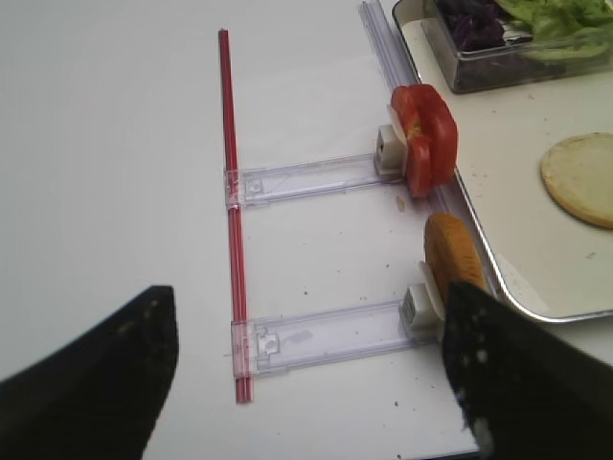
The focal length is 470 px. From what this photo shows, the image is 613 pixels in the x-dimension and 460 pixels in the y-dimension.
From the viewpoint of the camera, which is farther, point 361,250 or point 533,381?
point 361,250

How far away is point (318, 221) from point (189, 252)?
10.7 cm

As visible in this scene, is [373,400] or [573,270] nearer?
[373,400]

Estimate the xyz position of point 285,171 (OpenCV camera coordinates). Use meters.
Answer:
(-0.019, -0.032, 0.416)

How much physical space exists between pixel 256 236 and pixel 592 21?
1.193 feet

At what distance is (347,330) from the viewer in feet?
1.09

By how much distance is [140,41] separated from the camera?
0.53m

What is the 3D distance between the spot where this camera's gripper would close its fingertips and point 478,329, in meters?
0.04

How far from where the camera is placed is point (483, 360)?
0.318ft

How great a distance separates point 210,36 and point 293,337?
35.8 cm

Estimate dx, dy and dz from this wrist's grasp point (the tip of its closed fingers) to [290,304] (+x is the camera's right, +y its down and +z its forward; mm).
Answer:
(-14, 44, 226)

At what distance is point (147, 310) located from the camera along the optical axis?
101 mm

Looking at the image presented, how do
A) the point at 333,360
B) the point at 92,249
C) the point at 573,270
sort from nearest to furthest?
the point at 333,360
the point at 573,270
the point at 92,249

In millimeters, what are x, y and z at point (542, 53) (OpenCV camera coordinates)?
(212, -139, 426)

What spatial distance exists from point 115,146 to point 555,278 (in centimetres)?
39.2

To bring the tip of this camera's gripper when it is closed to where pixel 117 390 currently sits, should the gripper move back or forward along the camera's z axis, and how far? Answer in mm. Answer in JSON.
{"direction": "back", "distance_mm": 34}

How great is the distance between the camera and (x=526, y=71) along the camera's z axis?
0.44m

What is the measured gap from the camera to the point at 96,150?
445 millimetres

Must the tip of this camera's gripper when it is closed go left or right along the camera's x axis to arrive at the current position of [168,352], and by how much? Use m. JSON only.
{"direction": "left", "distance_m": 0.034}

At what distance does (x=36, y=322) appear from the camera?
0.35 metres

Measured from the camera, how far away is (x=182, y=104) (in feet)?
1.55

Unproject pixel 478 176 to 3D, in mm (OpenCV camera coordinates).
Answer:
(143, -26, 396)

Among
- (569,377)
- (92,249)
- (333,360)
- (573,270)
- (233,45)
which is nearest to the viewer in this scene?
(569,377)

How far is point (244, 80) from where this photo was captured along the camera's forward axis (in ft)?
1.59

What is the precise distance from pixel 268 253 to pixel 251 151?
108 mm

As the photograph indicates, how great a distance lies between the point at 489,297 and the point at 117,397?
7.9cm

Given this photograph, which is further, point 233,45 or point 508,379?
point 233,45
